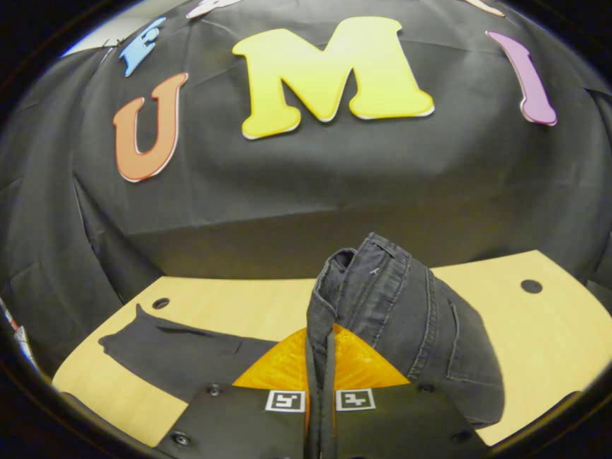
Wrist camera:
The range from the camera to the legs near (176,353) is 11.7 in.
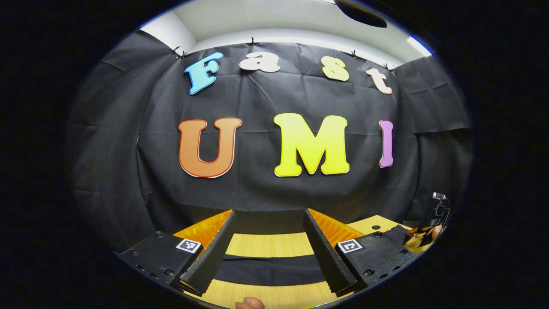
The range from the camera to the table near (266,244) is 21.1 in.
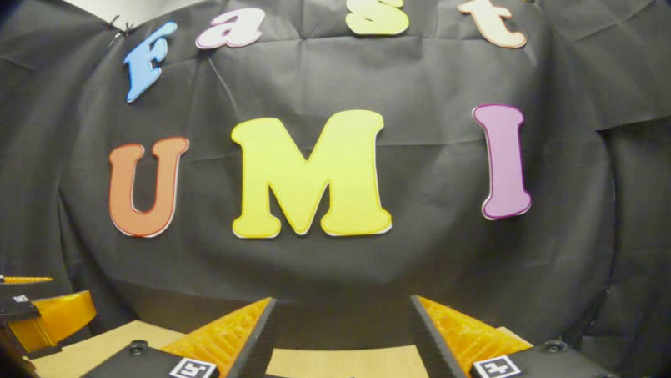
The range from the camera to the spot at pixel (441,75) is 23.5 in.
